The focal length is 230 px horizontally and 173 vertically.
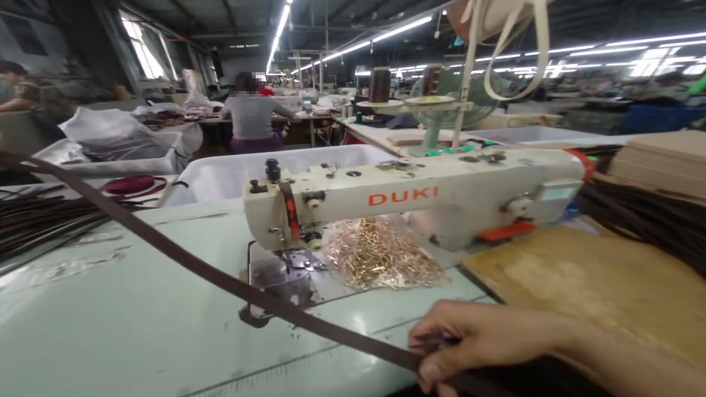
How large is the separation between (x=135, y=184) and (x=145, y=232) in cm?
78.0

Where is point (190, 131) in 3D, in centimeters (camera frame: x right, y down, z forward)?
(-128.5, -69.5, 164.0)

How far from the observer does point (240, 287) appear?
0.229 meters

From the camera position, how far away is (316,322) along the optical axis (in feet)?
0.810

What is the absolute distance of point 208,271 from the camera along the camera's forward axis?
226 mm

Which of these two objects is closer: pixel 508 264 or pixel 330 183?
pixel 330 183

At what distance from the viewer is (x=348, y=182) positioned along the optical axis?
29.9 centimetres

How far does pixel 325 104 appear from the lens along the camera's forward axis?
10.227 feet

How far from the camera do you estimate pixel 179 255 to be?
22.3 cm

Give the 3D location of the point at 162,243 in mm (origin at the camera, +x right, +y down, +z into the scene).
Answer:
(-186, 59, 223)

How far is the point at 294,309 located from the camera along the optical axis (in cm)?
24.2

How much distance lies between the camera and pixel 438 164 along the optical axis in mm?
363

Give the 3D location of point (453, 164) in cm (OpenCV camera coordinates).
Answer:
(15.2, -7.0, 36.4)

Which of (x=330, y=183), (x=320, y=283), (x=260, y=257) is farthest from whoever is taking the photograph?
(x=260, y=257)

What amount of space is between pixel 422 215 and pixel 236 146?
1724mm

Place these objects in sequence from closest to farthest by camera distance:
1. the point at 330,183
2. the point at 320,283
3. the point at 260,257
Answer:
1. the point at 330,183
2. the point at 320,283
3. the point at 260,257

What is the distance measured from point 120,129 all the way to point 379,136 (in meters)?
1.588

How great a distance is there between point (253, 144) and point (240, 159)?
2.248 feet

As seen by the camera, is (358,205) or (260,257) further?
(260,257)

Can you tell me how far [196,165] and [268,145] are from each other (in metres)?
0.902

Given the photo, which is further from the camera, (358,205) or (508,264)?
(508,264)

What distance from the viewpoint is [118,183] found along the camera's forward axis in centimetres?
72.9

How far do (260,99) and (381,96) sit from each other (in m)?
1.197
